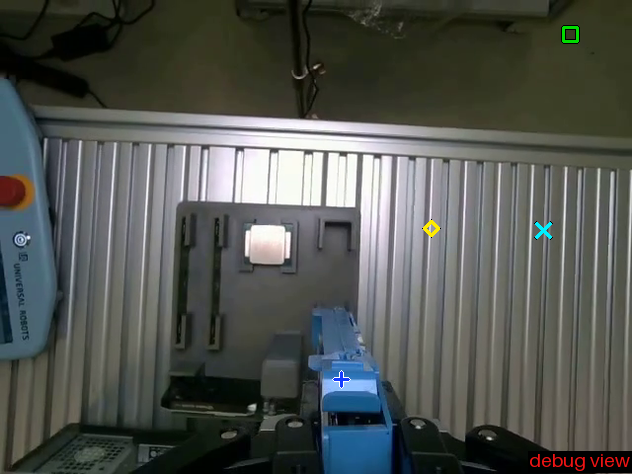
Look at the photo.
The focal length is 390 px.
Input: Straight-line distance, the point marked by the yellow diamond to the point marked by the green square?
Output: The segment joining the point marked by the yellow diamond and the point marked by the green square has a length of 52.8 inches.
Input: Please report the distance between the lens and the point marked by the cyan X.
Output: The distance from the camera to the point marked by the cyan X comes out to 17.8 inches.
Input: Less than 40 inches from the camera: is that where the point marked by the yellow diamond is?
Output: yes
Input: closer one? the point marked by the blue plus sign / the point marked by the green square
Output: Between the point marked by the blue plus sign and the point marked by the green square, the one closer to the camera is the point marked by the blue plus sign.
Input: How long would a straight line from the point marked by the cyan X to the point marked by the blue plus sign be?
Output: As the crow flies, the point marked by the cyan X to the point marked by the blue plus sign is 17.0 inches.
